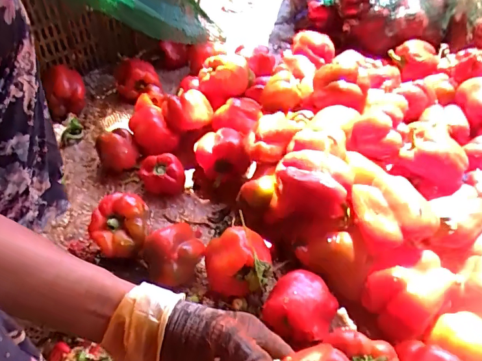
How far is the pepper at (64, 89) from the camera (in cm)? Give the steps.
Endpoints: (59, 64), (59, 122)
Actual span ≈ 13.0 cm
Apparent span = 122 - 64 = 58 px
Focal length ≈ 420 px
Depth = focal length · actual span / apparent span = 420 · 13.0 / 58 = 94.1 cm
